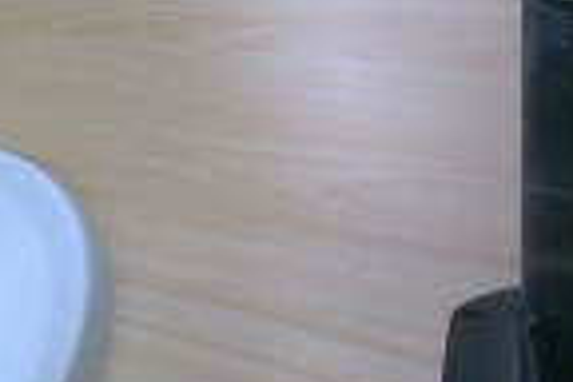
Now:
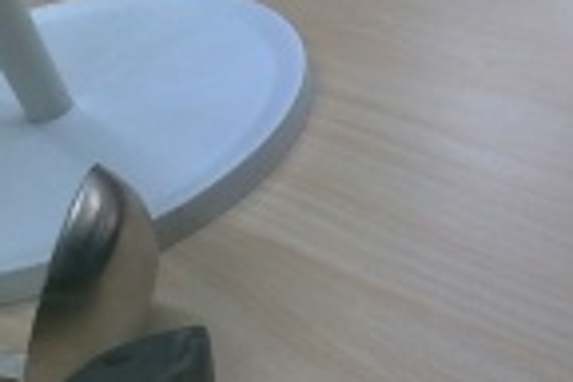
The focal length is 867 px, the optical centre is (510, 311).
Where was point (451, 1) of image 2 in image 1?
[260, 94]
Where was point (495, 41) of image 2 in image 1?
[328, 152]
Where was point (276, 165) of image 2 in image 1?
out of view
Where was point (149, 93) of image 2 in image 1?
out of view
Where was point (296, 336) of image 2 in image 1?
out of view
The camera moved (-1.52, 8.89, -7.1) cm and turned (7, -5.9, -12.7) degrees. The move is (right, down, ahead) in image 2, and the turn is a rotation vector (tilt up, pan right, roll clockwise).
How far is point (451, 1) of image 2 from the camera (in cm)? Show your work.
Match in image 1: (260, 94)
Lens distortion: small
With the camera's turn undone = (260, 94) rotated by (-7, 5.9, 12.7) degrees = (398, 169)
Shift in y = 169 - 1 = 168 px
Pixels from centre = 169 - 311 = -142 px
Depth = (focal length * move down - pixels from centre * move ahead) / shift = (867 * 8.89 - (-142) * (-7.1)) / 168 = (7707.63 - 1008.2) / 168 = 6699.43 / 168 = 39.9 cm
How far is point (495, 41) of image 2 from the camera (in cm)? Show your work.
Match in image 1: (328, 152)
Lens distortion: small
With the camera's turn undone = (328, 152) rotated by (-7, 5.9, 12.7) degrees = (448, 235)
Shift in y = 235 - 41 = 194 px
Pixels from centre = 235 - 311 = -76 px
Depth = (focal length * move down - pixels from centre * move ahead) / shift = (867 * 8.89 - (-76) * (-7.1)) / 194 = (7707.63 - 539.6) / 194 = 7168.03 / 194 = 36.9 cm
